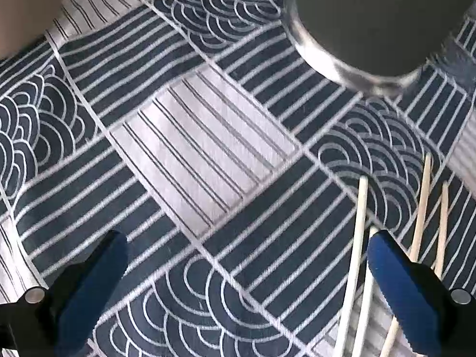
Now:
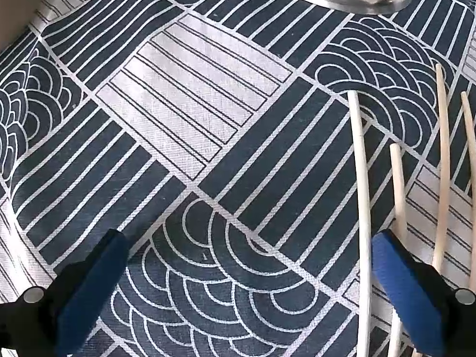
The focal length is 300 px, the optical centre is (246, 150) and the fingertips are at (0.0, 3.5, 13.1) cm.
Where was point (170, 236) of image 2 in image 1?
[171, 285]
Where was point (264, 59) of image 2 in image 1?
[275, 131]
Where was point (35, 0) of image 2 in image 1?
[55, 7]
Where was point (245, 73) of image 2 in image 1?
[255, 142]
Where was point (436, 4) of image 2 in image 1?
[438, 89]
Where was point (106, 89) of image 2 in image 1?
[121, 130]
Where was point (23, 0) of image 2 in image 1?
[44, 8]
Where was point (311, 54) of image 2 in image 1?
[318, 132]
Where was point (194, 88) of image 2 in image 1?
[207, 149]
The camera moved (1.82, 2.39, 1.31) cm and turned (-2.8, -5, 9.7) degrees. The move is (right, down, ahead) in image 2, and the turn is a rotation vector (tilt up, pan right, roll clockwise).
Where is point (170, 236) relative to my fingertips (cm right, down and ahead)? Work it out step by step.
Same point in image 1: (171, 285)
Lens distortion: large, but it mostly cancels out here
Without the rotation = (171, 285) rotated by (2.8, 5, -9.7) degrees = (221, 274)
Shift in x = 221 - 170 = 51 px
Pixels from centre = 221 - 246 = -25 px
Depth = (focal length * move right - pixels from centre * move ahead) / shift = (300 * 1.82 - (-25) * 1.31) / 51 = (546 - (-32.75)) / 51 = 578.75 / 51 = 11.3 cm
Right of the camera: about -3.0 cm
Down from the camera: about 3.4 cm
Offset = (right, down, depth) - fingertips = (-3.0, 3.4, 11.3) - (0.0, 3.5, 13.1) = (-3.0, -0.1, -1.8) cm
Would the fingertips close on that exact spot? maybe
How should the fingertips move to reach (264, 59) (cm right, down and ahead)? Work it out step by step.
Same point in image 1: (275, 131)
Lens distortion: small
Without the rotation = (275, 131) rotated by (2.8, 5, -9.7) degrees = (297, 109)
Shift in y = 109 - 59 = 50 px
Pixels from centre = 109 - 150 = -41 px
Depth = (focal length * move down - pixels from centre * move ahead) / shift = (300 * 2.39 - (-41) * 1.31) / 50 = (717 - (-53.71)) / 50 = 770.71 / 50 = 15.4 cm
Right of the camera = (x - centre x) * depth / focal length = (264 - 246) * 15.4 / 300 = 0.9 cm
Down from the camera = (y - centre y) * depth / focal length = (59 - 150) * 15.4 / 300 = -4.7 cm
Offset = (right, down, depth) - fingertips = (0.9, -4.7, 15.4) - (0.0, 3.5, 13.1) = (0.9, -8.2, 2.3) cm
Would the fingertips close on that exact spot? no
